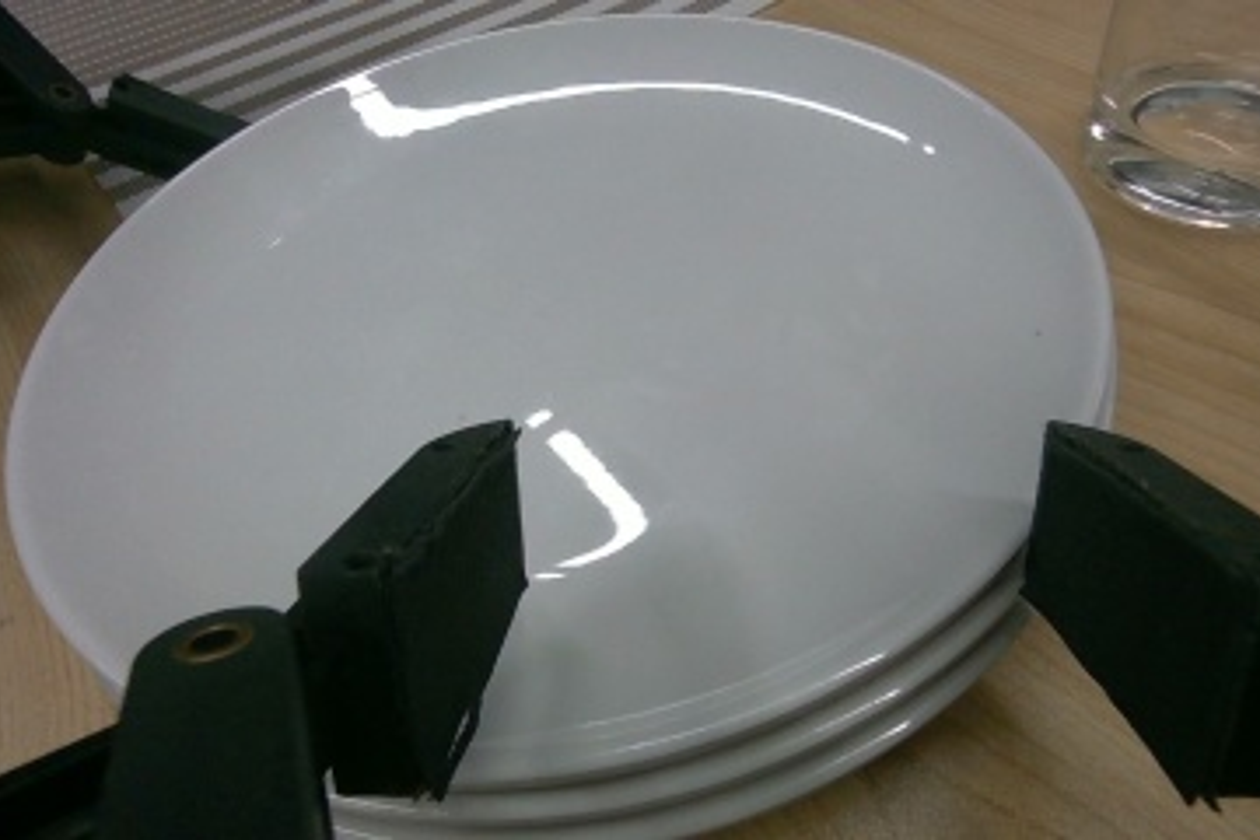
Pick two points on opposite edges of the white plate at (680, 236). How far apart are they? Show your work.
True size ≈ 17.7 cm
Edge pixels: (26, 558), (1094, 244)
Size in pixels = √((1094 − 26)² + (558 − 244)²) = 1113 px
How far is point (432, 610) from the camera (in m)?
0.071
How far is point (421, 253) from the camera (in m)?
0.190
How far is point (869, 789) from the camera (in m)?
0.113
